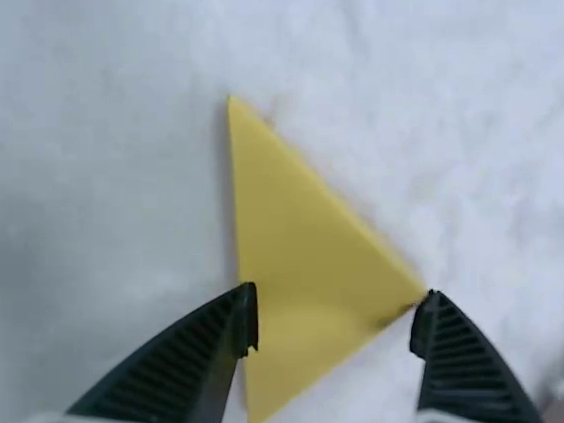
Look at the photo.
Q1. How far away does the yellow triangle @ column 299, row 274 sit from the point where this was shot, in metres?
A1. 0.130 m

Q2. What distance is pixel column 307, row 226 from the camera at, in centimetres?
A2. 12.6 cm

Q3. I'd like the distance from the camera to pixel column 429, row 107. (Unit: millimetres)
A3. 118 mm

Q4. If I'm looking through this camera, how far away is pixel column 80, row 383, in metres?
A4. 0.165 m

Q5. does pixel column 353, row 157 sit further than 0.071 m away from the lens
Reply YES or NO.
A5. YES

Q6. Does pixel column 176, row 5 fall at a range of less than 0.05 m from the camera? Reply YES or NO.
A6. NO

